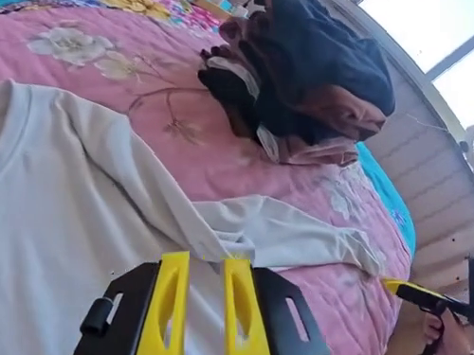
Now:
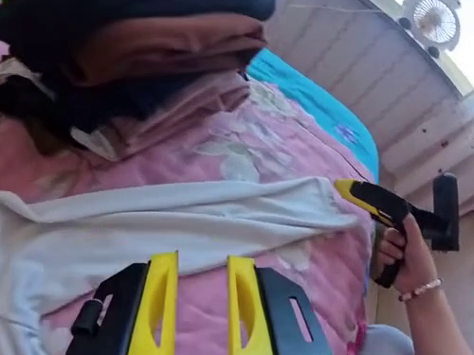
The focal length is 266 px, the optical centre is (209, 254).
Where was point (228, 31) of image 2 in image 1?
[372, 117]
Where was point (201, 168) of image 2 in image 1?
[321, 193]
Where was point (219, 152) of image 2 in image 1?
[331, 189]
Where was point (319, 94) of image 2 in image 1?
[386, 181]
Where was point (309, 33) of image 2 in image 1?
[386, 132]
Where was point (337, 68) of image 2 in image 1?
[398, 168]
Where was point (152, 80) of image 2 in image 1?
[321, 125]
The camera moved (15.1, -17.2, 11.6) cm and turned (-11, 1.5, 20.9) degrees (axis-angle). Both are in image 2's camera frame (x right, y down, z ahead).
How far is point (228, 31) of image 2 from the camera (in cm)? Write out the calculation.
Same point in image 1: (372, 117)
Lens distortion: too large to triangulate
Depth ≈ 23.6 cm
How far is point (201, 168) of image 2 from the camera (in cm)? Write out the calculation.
Same point in image 1: (321, 193)
Lens distortion: too large to triangulate
Depth ≈ 36.8 cm
